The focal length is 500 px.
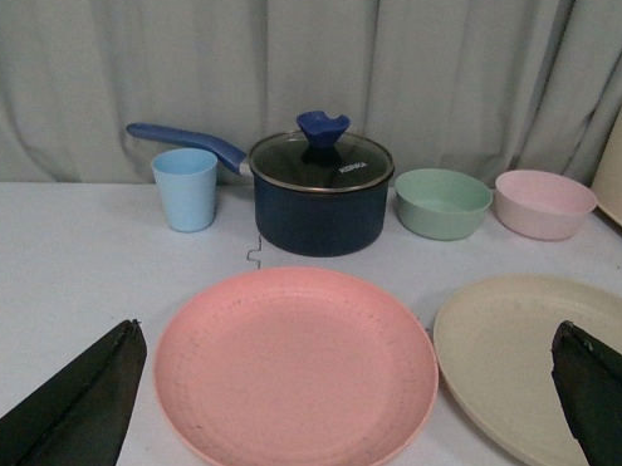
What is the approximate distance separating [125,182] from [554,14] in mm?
588

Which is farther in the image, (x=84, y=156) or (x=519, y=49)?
(x=84, y=156)

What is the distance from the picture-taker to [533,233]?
0.623 m

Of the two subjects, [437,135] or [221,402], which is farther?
[437,135]

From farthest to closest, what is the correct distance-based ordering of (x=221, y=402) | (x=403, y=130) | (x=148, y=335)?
(x=403, y=130) > (x=148, y=335) > (x=221, y=402)

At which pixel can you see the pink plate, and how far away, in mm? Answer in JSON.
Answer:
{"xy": [295, 369], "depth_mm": 434}

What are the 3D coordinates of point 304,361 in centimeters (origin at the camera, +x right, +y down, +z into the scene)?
(-0.6, 11.2, 44.3)

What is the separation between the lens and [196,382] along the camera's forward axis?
41.3 cm

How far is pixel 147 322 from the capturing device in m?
0.479

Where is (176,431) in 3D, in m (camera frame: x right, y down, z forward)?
(-0.092, 0.135, 0.341)

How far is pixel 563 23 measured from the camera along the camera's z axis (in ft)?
1.950

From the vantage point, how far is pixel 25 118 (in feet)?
2.077

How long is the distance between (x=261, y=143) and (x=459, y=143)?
0.874ft

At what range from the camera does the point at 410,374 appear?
41.7cm

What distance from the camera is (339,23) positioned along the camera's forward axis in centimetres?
56.7

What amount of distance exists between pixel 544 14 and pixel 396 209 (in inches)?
11.21

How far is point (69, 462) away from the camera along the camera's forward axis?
7.4 cm

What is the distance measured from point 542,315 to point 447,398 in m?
0.147

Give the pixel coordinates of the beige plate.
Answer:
(507,363)
